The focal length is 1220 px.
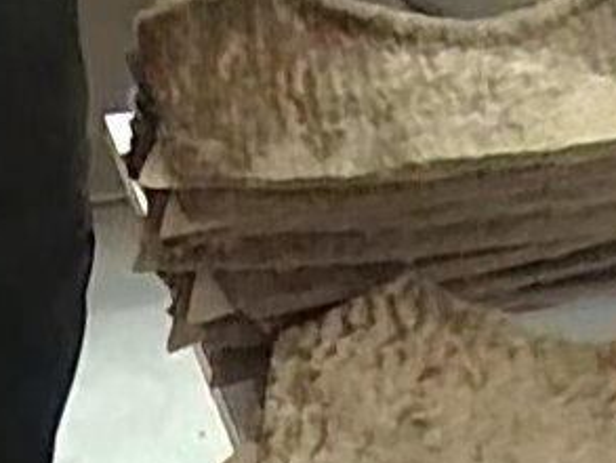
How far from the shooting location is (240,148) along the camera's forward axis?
21.85 inches

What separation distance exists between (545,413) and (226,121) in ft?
0.656

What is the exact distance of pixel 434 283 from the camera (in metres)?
0.585

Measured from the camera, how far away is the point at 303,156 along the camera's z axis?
0.565 m

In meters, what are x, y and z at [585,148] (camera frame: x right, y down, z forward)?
(0.134, -0.040, 0.581)

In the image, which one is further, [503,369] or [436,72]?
[436,72]

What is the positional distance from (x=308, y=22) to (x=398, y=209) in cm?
11.7

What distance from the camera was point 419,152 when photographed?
571 millimetres

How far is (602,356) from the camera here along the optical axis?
53.8cm

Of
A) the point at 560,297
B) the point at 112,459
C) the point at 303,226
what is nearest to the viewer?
the point at 303,226

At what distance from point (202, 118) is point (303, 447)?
0.537 ft

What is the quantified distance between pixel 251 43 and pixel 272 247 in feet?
0.350

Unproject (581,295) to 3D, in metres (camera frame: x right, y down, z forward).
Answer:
(0.146, 0.034, 0.641)

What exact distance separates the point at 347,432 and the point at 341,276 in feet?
0.296

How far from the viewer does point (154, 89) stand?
22.00 inches

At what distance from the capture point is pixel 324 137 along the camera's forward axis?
57.7cm

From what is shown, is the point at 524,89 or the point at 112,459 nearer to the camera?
the point at 524,89

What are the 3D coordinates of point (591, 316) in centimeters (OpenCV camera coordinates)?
(15.4, 4.6, 64.8)

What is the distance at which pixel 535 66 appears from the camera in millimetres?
635

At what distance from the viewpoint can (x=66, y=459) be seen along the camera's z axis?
180.1cm

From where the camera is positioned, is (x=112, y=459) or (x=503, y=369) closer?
(x=503, y=369)

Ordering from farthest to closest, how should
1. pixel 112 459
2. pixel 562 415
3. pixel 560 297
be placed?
1. pixel 112 459
2. pixel 560 297
3. pixel 562 415

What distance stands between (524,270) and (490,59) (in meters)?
0.110
